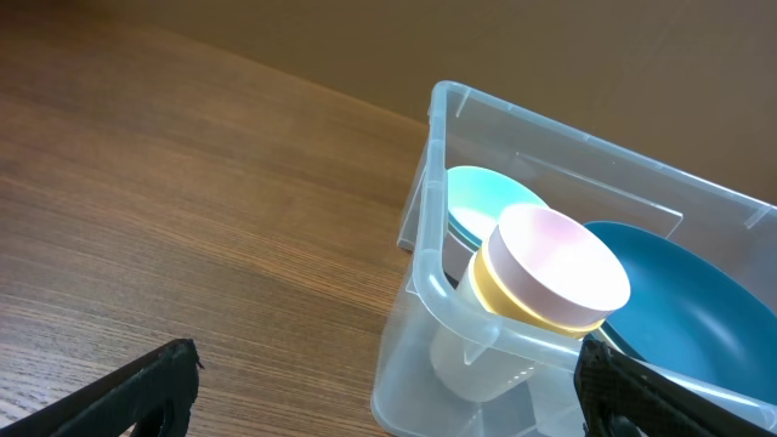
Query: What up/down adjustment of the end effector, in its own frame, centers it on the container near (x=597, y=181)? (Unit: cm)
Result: It's 6 centimetres down in the gripper's frame.
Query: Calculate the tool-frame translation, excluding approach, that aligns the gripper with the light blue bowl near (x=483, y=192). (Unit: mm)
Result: You'd move 89 millimetres right and 71 millimetres down.
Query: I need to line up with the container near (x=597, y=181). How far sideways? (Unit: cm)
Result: Looks like 20 centimetres right.
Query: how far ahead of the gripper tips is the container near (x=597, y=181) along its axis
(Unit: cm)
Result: Approx. 29 centimetres.
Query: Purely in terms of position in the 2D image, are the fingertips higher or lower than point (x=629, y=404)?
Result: The fingertips are higher in the 2D image.
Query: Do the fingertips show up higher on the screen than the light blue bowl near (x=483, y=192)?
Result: No.
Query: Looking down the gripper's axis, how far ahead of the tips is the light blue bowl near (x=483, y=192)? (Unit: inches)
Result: About 11 inches.
